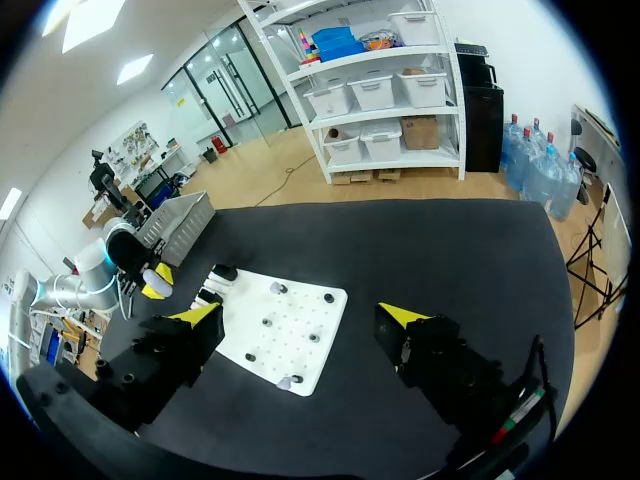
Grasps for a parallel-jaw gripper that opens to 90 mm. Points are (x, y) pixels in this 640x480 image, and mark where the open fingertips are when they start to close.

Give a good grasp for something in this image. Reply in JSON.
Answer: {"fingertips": [[283, 375], [305, 389]]}

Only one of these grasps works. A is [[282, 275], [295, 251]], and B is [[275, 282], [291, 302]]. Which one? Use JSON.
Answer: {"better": "B", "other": "misses"}

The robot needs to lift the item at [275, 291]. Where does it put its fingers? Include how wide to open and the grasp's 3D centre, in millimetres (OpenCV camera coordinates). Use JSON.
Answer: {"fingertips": [[265, 303], [298, 281]], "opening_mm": 64, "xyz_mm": [-39, 92, 317]}

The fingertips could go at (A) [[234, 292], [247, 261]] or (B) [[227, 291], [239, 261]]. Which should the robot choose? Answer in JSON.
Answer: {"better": "B", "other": "slips"}

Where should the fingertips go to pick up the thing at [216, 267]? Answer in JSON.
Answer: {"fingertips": [[221, 288], [233, 263]]}

